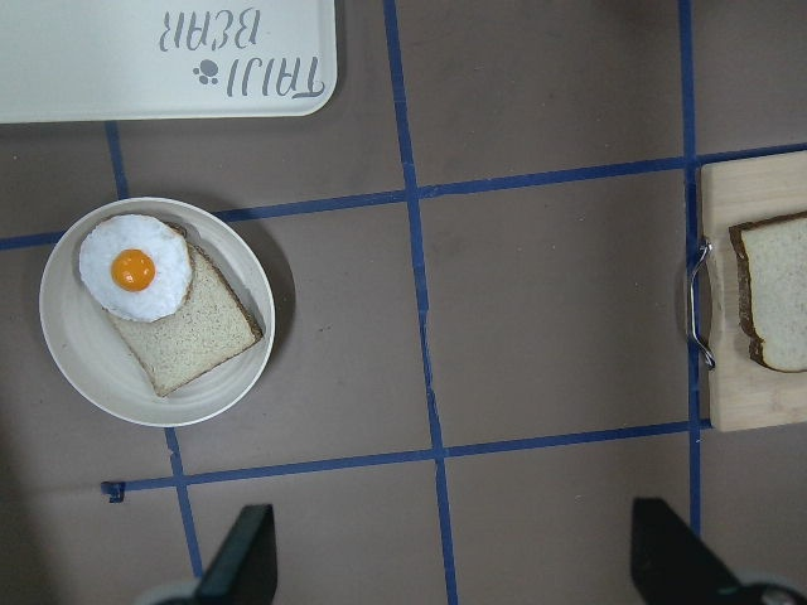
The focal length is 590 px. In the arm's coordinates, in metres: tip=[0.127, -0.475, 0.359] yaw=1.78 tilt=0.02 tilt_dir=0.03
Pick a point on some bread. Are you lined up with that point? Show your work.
Bread: pixel (769, 246)
Where the gripper would land: (421, 315)
Offset right in the image ≈ 0.286 m
Offset up in the image ≈ 0.057 m
Image right, in the arm's axes = (cos(yaw), sin(yaw)) = (cos(1.78), sin(1.78)) = (-0.208, 0.978)
Image up, in the arm's axes = (-sin(yaw), cos(yaw)) = (-0.978, -0.208)
Move = offset right × image right + offset up × image up = 0.286 × (-0.208, 0.978) + 0.057 × (-0.978, -0.208) = (-0.115, 0.268) m
Target = tip + move = (0.127, -0.475) + (-0.115, 0.268) = (0.012, -0.207) m
Distance to move = √((-0.115)² + 0.268²) = 0.292 m
Lined up (within 0.02 m)? 0.292 ≥ 0.02, so no
